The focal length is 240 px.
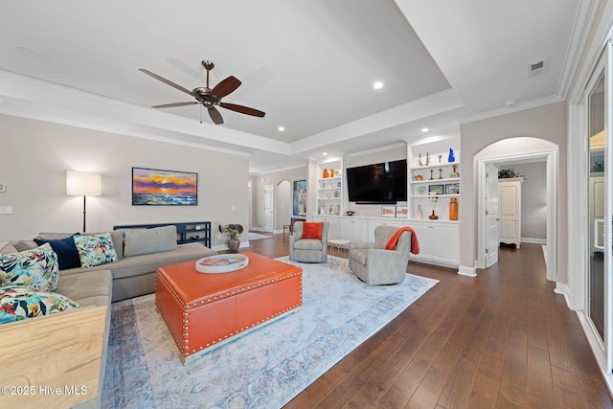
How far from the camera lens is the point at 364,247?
3928 millimetres

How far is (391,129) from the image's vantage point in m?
4.44

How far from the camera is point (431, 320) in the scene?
8.07 feet

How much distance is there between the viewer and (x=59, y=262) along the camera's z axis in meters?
2.59

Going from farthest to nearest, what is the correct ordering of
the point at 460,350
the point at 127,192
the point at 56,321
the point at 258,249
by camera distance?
the point at 258,249
the point at 127,192
the point at 460,350
the point at 56,321

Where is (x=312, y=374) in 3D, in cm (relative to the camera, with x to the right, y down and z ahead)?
(4, 120, 167)

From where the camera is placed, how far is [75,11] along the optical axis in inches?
83.4

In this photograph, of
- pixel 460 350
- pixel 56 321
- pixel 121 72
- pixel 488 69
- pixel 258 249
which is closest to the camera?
pixel 56 321

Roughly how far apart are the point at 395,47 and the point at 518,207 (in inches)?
250

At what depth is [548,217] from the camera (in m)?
3.60

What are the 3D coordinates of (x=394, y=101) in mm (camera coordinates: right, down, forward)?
(1422, -1679, 3871)

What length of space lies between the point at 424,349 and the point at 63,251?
3.81 m

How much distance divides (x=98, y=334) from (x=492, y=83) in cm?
405

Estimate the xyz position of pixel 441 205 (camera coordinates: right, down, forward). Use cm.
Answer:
(274, 2, 485)

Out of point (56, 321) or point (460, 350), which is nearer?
point (56, 321)

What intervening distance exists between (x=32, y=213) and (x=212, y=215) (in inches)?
117

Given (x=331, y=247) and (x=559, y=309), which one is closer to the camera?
(x=559, y=309)

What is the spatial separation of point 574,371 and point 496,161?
10.4 ft

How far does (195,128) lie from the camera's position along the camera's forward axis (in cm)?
480

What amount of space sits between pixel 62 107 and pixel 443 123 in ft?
19.5

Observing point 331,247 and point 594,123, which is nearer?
point 594,123

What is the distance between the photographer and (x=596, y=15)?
5.63ft

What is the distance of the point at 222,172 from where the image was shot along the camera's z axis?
6137 millimetres
